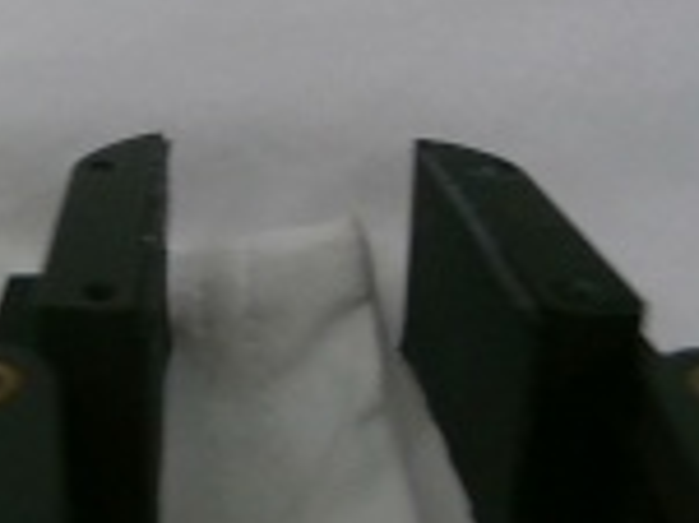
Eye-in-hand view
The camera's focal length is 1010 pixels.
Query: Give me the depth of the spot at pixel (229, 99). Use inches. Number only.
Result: 4.5
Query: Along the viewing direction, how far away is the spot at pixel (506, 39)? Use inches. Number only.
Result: 5.1
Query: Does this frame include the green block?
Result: No.
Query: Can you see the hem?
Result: Yes.
